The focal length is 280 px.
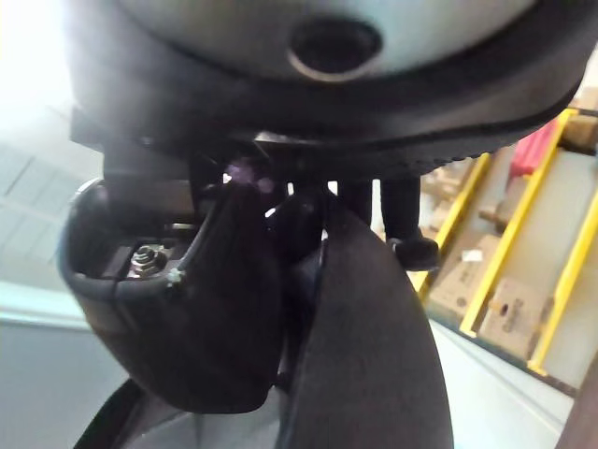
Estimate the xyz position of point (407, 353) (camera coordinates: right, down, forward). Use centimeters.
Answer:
(2.4, 2.9, 6.7)

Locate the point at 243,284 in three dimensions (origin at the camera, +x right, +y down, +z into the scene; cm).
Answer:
(-1.3, 1.2, 6.1)

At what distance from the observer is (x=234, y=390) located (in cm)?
6.0

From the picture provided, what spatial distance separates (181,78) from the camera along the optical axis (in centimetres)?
4.8

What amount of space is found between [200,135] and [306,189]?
0.123 feet

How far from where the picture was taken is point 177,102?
51 millimetres

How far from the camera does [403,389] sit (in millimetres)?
62

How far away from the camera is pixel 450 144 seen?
0.062 meters

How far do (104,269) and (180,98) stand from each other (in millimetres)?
35

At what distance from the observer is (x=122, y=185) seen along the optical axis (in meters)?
0.057

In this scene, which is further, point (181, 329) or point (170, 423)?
point (170, 423)

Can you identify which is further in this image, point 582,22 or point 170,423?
point 170,423

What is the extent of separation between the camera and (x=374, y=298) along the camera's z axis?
7.2 cm

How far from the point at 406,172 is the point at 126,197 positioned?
67 mm

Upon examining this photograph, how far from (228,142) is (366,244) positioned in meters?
0.047

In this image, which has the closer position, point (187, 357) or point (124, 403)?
point (187, 357)

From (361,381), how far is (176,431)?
52mm

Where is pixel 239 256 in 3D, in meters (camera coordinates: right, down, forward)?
(-0.014, 0.006, 0.061)

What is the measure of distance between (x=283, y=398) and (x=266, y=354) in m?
0.012

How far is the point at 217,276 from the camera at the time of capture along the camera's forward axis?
5.4 centimetres

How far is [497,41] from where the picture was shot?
4.5 centimetres
